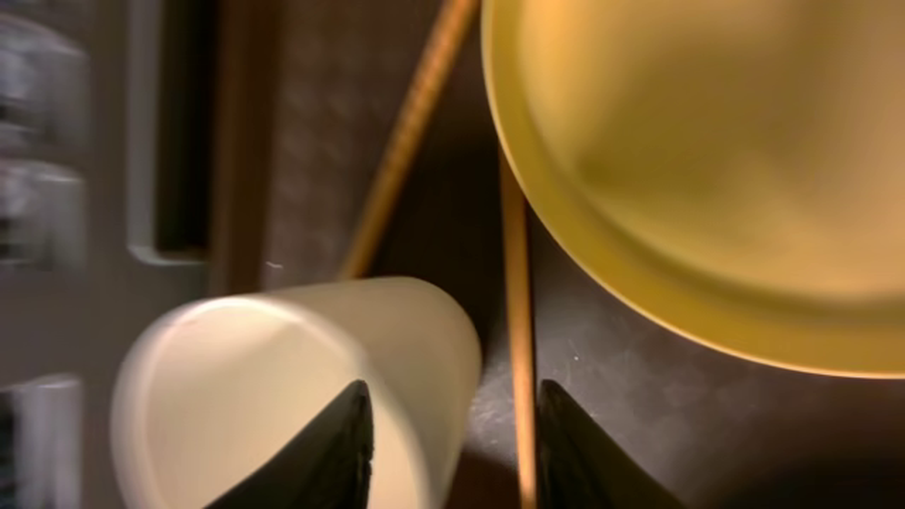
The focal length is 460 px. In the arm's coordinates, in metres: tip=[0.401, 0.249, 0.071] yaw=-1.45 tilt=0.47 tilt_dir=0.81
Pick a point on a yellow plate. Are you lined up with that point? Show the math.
Yellow plate: pixel (806, 337)
Spot straight below the gripper: (509, 339)
Error right in the picture ≈ 0.085 m
Error up in the picture ≈ 0.010 m
Picture right, in the arm's axes = (cos(yaw), sin(yaw)) = (cos(-1.45), sin(-1.45)) = (0.121, -0.993)
Picture up, in the arm's axes = (-sin(yaw), cos(yaw)) = (0.993, 0.121)
Move = error right * picture right + error up * picture up = 0.085 * (0.121, -0.993) + 0.010 * (0.993, 0.121) = (0.020, -0.083) m
Goal = tip + move = (0.401, 0.249) + (0.020, -0.083) = (0.421, 0.166) m
Length of the move = sqrt(0.020^2 + (-0.083)^2) = 0.085 m
Lined up (within 0.02 m)? 0.085 >= 0.02, so no
